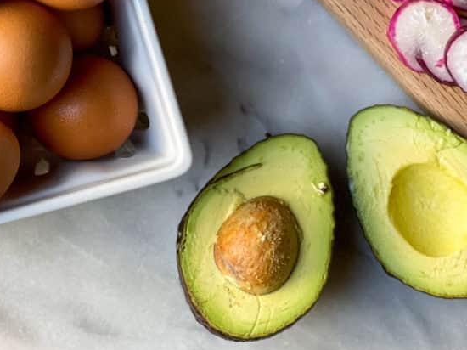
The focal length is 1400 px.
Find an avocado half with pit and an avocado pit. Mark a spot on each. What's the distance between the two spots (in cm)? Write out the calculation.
Avocado half with pit: at (259, 239), depth ≈ 57.1 cm
Avocado pit: at (257, 245), depth ≈ 56.9 cm
Difference across the image ≈ 0.3 cm
Depth difference = 57.1 − 56.9 = 0.2 cm
Distance = √(difference across the image² + depth difference²) = √(0.3² + 0.2²) = 0.4 cm
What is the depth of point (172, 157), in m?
0.570
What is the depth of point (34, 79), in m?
0.531
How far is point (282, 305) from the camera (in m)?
0.594
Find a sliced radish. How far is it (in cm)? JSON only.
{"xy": [424, 36], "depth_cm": 61.6}
